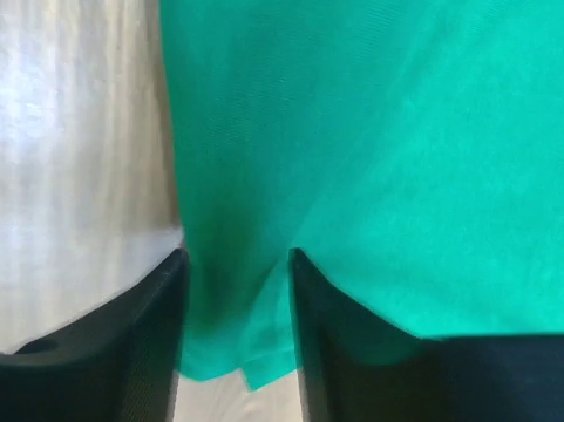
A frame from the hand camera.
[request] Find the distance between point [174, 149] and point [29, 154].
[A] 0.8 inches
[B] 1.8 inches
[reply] B
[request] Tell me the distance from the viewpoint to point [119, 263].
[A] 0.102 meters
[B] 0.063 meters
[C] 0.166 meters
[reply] C
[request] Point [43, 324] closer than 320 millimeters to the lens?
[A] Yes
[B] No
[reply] A
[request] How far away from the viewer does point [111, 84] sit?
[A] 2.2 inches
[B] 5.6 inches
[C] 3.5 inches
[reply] B
